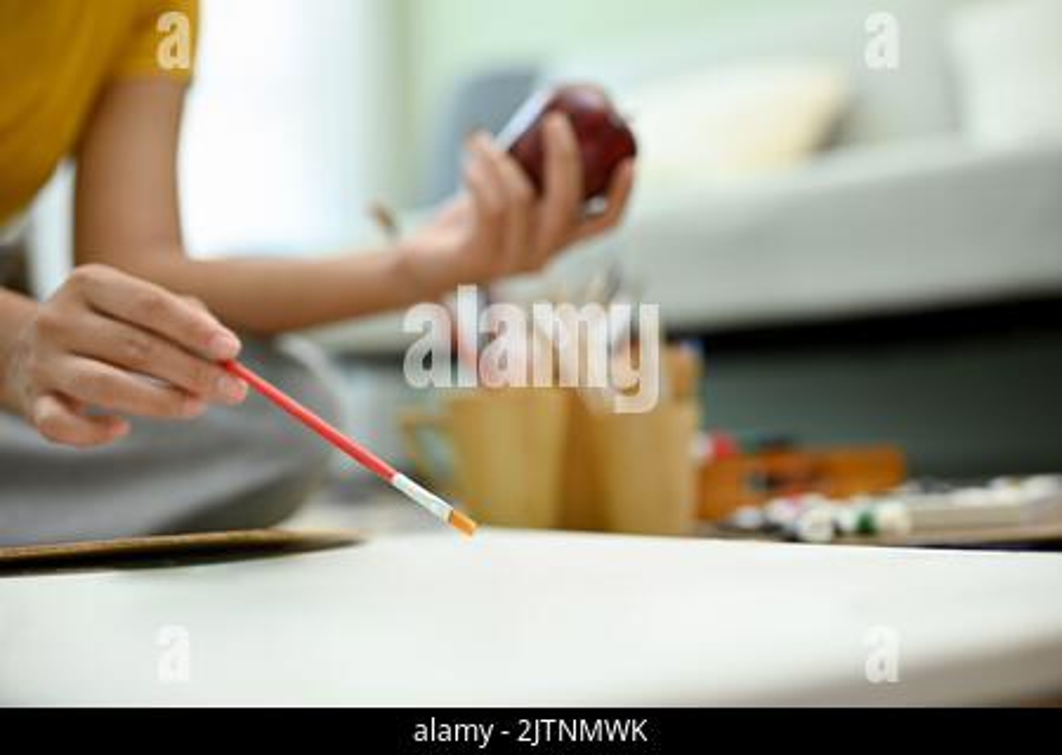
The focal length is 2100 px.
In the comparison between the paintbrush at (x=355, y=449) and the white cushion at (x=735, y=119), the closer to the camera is the paintbrush.
